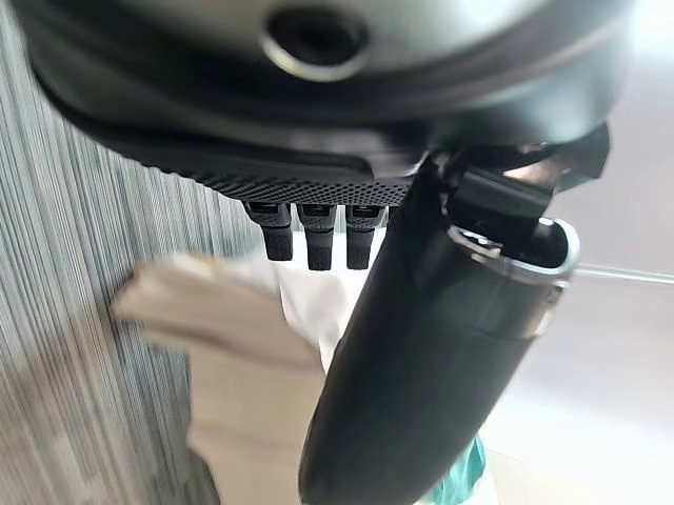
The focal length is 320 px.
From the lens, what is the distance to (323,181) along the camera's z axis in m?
0.08

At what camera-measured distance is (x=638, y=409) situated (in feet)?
3.44

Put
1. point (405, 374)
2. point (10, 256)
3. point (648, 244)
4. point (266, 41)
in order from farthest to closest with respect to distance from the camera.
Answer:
point (648, 244), point (10, 256), point (405, 374), point (266, 41)

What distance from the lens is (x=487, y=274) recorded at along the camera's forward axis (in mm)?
63

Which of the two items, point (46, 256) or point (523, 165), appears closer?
point (523, 165)

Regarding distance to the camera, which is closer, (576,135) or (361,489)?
(576,135)

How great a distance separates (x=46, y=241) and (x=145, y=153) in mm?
708

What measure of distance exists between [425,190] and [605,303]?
1.36 meters

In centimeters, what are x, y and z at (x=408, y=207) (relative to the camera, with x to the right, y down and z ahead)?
(1.2, -1.3, 7.1)

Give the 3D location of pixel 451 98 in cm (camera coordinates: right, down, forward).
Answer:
(1.5, -2.6, 5.0)

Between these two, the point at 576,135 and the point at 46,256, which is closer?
the point at 576,135

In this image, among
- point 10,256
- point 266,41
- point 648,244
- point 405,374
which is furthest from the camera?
point 648,244

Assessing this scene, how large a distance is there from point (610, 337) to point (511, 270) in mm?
1363

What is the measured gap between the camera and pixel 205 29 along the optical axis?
0.04 m

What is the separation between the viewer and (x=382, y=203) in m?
0.11

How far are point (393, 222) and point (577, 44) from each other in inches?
1.73

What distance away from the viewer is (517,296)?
0.06 meters

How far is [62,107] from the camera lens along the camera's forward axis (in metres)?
0.06

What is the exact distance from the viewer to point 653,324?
41.31 inches

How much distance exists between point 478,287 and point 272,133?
49mm

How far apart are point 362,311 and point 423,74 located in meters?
0.05

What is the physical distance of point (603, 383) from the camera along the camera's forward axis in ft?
3.58

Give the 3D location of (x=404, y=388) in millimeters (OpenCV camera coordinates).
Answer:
(12, 29, 75)
